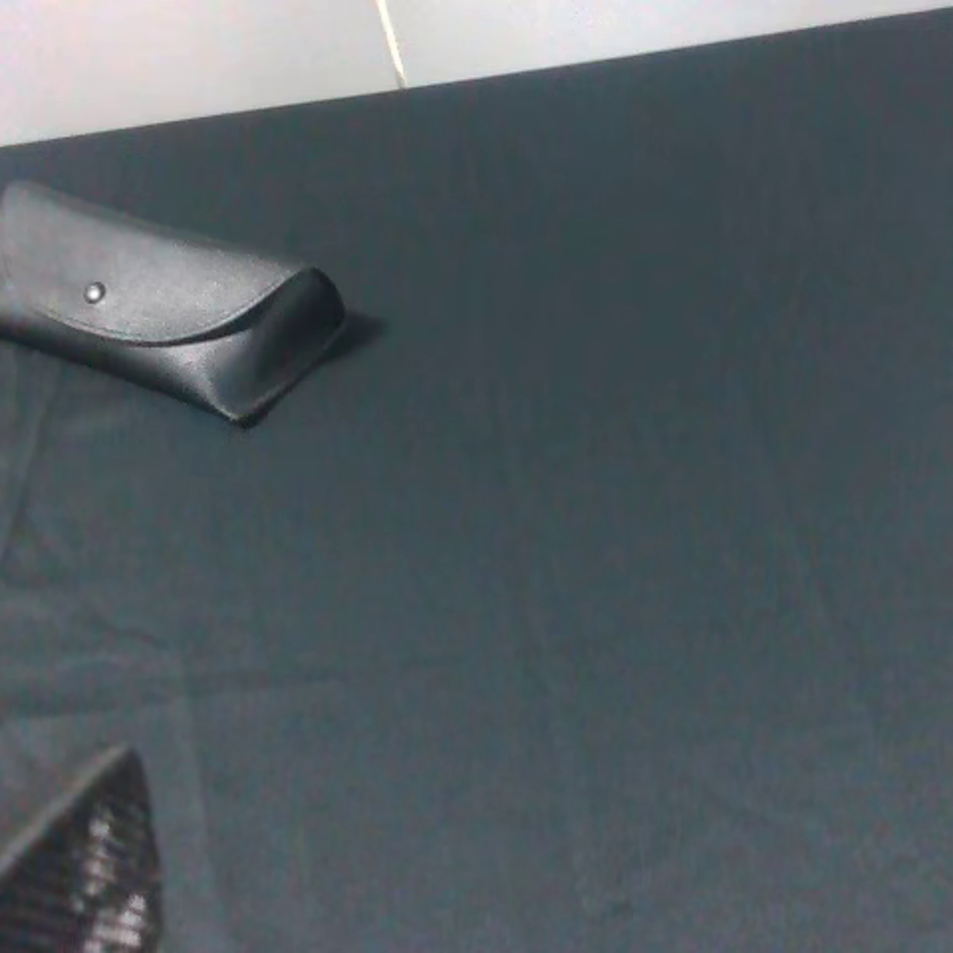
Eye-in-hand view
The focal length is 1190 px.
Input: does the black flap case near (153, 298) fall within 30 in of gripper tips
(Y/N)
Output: Y
